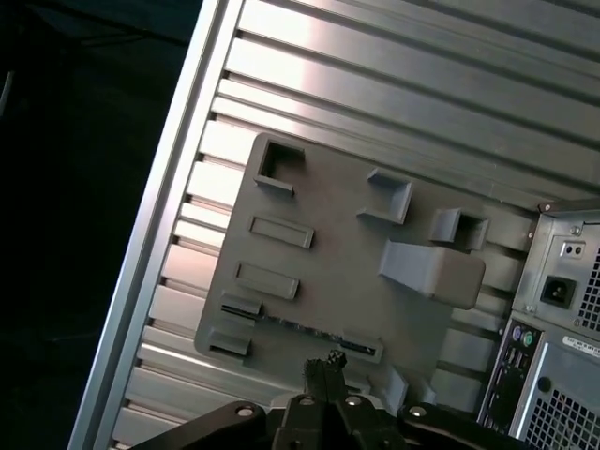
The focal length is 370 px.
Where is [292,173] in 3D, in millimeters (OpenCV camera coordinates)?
(-5, -51, 337)

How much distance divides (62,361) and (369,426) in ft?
4.481

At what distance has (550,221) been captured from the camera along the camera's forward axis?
1.095 feet

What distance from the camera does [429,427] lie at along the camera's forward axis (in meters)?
0.105

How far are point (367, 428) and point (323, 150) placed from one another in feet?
0.885

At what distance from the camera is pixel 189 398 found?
342 millimetres

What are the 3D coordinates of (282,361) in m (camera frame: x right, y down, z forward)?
(-0.015, 0.119, 0.337)

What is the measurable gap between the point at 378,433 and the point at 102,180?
1260 millimetres

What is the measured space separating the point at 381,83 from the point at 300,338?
0.246 meters

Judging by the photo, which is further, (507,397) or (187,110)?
(187,110)

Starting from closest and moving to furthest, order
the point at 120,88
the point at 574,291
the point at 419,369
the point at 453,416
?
the point at 453,416 → the point at 574,291 → the point at 419,369 → the point at 120,88

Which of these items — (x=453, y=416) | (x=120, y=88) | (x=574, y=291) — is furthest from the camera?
(x=120, y=88)

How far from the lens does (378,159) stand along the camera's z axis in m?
0.344

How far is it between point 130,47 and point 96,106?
0.711 ft

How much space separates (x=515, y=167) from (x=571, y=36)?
0.133 meters

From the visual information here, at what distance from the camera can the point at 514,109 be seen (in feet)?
1.127

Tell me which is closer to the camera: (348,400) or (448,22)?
(348,400)

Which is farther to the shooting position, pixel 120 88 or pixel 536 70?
pixel 120 88

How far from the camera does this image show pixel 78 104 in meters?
1.161

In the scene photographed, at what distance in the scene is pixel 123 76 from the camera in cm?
116.3

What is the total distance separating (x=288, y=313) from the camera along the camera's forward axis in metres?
0.336

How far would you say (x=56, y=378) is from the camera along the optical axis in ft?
3.838

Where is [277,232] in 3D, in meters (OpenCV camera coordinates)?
(-0.019, 0.002, 0.327)
